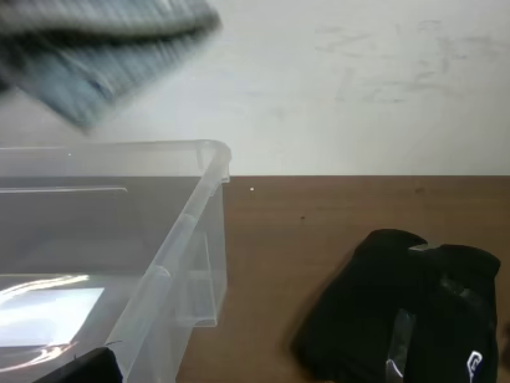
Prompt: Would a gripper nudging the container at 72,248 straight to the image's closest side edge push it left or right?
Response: left

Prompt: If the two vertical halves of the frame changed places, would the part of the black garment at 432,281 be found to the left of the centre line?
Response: yes

